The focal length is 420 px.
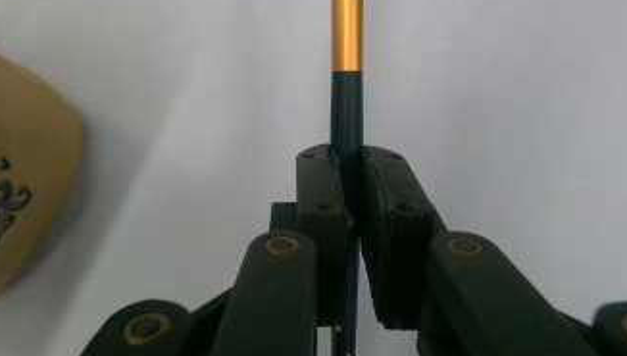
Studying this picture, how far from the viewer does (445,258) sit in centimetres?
7.0

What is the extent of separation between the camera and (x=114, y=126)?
0.135 metres

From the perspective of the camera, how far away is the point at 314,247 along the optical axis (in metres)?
0.070

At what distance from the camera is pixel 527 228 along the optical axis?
0.142 m

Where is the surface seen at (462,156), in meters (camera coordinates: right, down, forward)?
(0.050, -0.007, 0.141)

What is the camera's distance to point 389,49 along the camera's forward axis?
0.140 metres

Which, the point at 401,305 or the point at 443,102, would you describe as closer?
the point at 401,305

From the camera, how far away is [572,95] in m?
0.143

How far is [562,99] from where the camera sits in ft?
0.469

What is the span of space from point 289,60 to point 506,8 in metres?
0.077

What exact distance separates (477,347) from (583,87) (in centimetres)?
12.5

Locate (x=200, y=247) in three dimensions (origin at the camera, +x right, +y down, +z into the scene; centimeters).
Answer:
(-3.7, 2.3, 13.6)

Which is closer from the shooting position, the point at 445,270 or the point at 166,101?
the point at 445,270

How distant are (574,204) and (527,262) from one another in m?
0.025

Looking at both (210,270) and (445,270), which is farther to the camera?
(210,270)

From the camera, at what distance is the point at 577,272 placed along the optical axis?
0.143m

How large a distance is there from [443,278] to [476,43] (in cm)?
10.3

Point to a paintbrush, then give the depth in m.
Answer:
[345,89], 0.088 m
